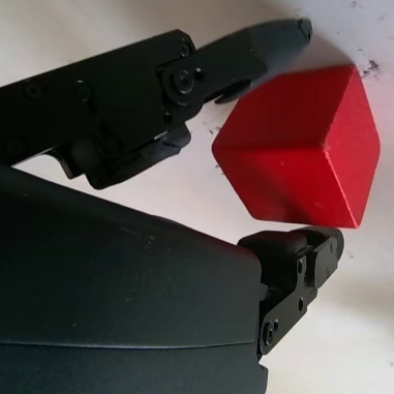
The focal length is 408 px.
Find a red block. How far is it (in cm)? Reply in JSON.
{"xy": [301, 147], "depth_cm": 13.8}
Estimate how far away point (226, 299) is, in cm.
8.6
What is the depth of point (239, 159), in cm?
15.5
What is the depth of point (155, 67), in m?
0.09
